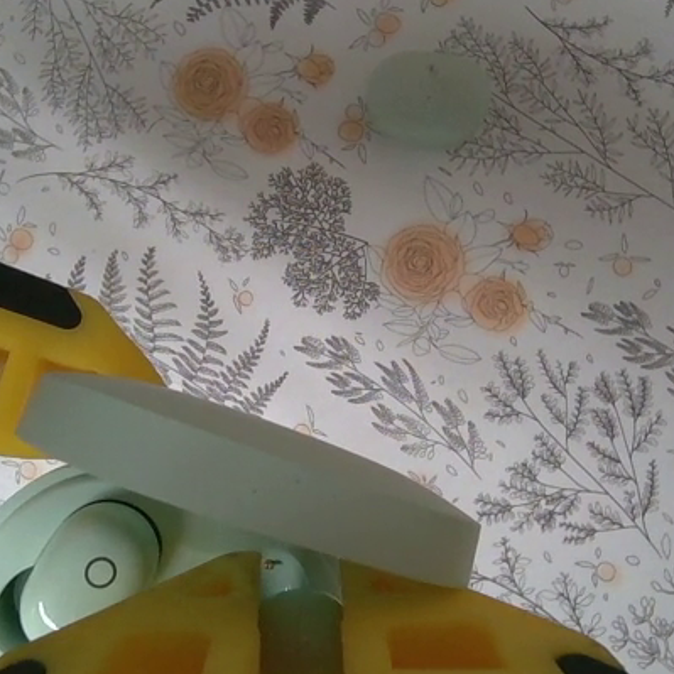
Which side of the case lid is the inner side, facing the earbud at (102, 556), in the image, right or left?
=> Left.
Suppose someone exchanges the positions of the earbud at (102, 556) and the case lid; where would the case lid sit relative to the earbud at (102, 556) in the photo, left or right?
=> Left.
